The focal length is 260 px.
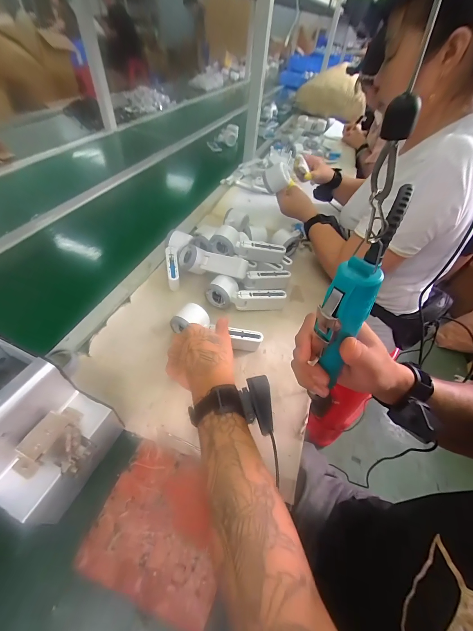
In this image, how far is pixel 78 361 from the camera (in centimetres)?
42.6

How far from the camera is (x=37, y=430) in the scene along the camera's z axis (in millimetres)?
268

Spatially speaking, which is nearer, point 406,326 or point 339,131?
point 406,326

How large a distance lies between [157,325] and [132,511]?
0.292 metres

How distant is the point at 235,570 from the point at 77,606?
8.03 inches

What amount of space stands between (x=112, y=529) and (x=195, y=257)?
1.494 feet

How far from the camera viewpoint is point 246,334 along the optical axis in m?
0.458

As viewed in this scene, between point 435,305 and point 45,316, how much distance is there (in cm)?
160.0

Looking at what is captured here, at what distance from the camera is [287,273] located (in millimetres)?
571

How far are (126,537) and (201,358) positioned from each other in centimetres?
20.4

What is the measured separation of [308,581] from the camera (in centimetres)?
20.1

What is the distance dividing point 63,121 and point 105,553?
74.07 inches

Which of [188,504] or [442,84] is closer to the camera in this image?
[188,504]

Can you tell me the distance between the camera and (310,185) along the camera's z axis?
2.462 ft

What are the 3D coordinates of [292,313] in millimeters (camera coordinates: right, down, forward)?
(119, -4, 545)

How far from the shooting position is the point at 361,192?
0.625 m

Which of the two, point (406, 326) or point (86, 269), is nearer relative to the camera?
point (406, 326)

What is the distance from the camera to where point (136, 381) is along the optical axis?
425mm

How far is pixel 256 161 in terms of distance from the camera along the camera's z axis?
101.6 cm

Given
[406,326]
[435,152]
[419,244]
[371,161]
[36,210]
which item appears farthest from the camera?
[36,210]

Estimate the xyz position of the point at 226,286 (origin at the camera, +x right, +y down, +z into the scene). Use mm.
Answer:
(-19, -59, 516)

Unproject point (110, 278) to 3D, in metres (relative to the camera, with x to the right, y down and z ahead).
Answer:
(-0.702, -0.206, 1.429)

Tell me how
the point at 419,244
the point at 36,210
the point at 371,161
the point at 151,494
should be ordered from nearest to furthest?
the point at 151,494, the point at 419,244, the point at 371,161, the point at 36,210
